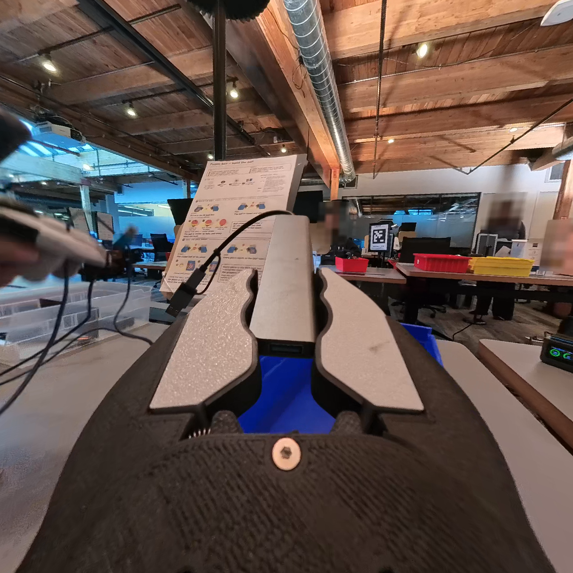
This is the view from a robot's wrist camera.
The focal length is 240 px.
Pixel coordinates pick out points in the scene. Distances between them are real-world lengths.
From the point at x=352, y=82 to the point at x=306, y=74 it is 1.339 m.
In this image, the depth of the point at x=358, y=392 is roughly 0.066 m.
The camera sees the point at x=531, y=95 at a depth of 3.989 m.
